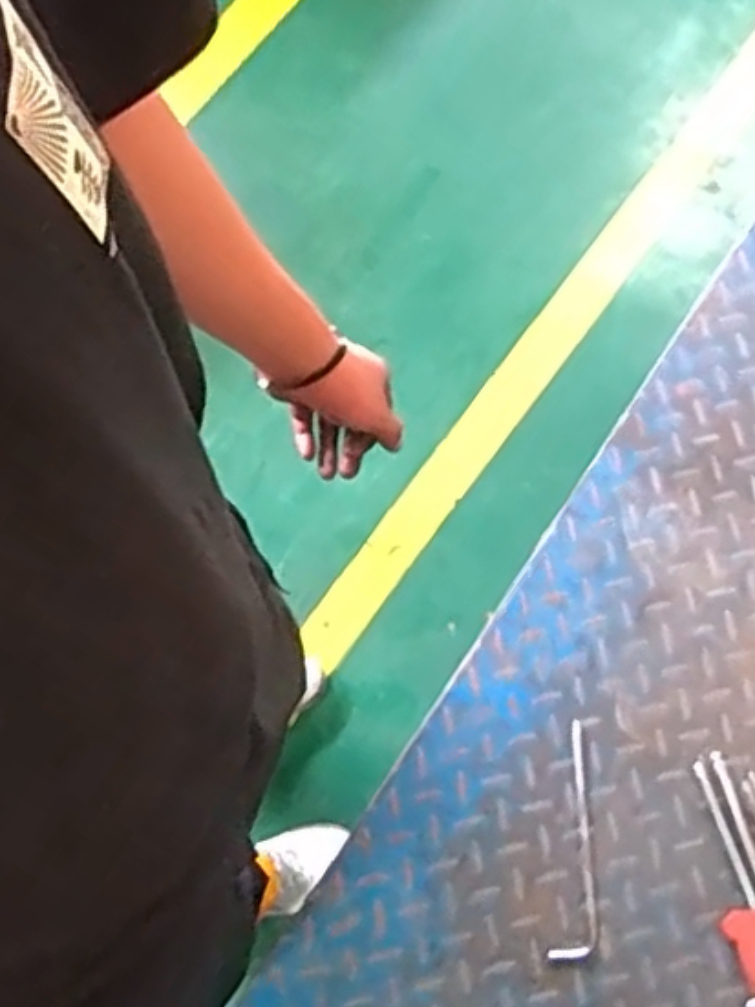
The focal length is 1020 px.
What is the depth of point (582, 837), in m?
0.81
